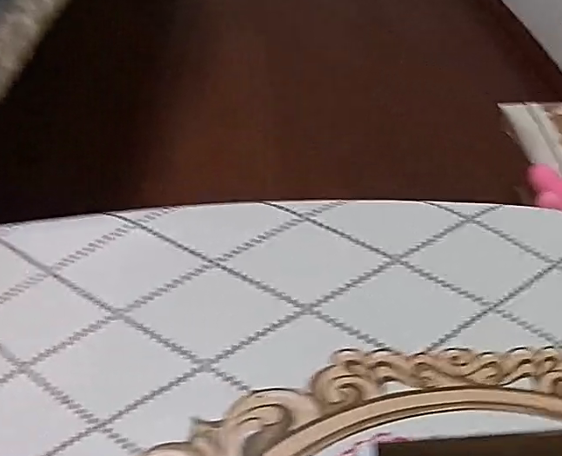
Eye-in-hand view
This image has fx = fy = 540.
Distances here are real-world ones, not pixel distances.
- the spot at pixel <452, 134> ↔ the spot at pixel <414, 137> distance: 10 centimeters.
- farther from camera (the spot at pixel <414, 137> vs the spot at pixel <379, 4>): The spot at pixel <379, 4>.
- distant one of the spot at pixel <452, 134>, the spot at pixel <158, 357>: The spot at pixel <452, 134>.
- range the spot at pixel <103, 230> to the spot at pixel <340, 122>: 90 centimeters.
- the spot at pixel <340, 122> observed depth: 118 centimeters.
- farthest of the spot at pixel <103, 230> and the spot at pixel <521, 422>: The spot at pixel <103, 230>.
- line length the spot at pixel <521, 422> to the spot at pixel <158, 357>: 20 centimeters.
